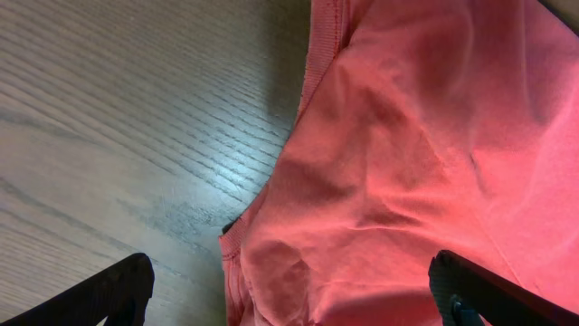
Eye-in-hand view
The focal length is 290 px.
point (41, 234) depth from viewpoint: 22 cm.
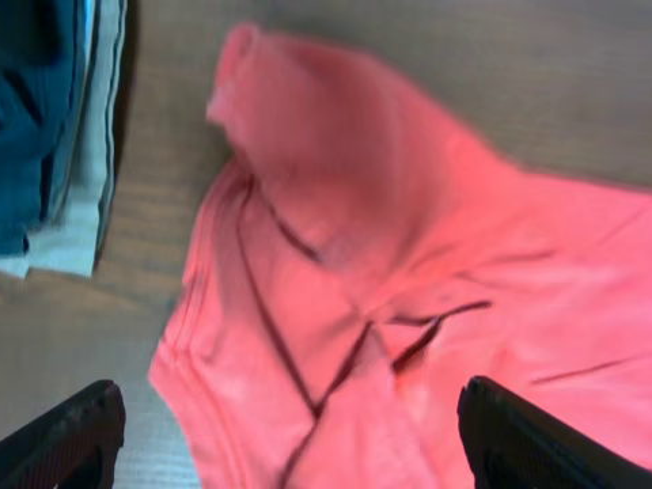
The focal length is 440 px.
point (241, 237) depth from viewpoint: 24 cm.
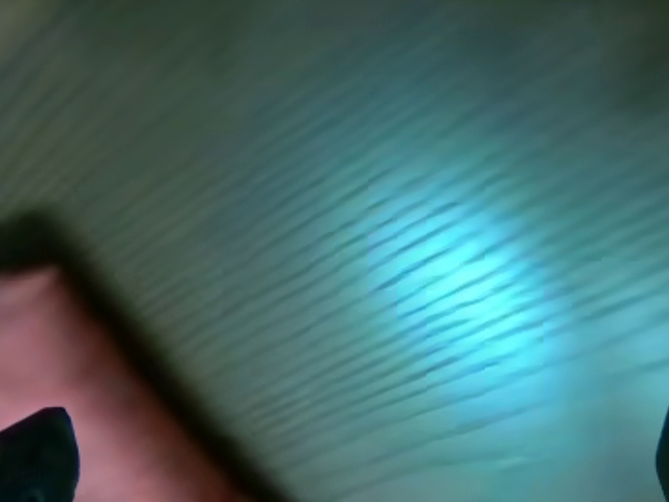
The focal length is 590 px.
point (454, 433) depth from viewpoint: 18 cm.
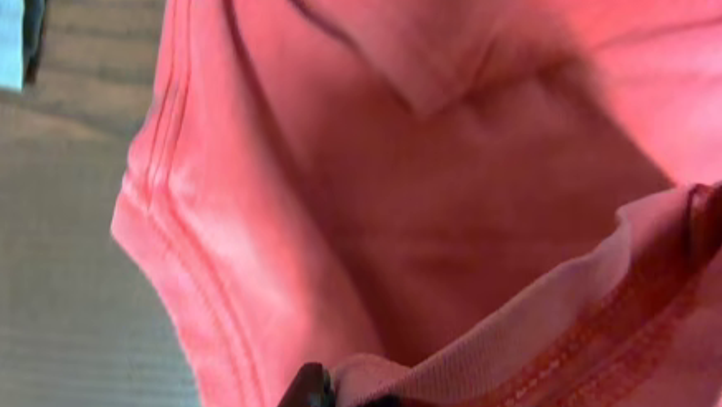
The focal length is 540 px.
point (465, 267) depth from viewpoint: 19 cm.
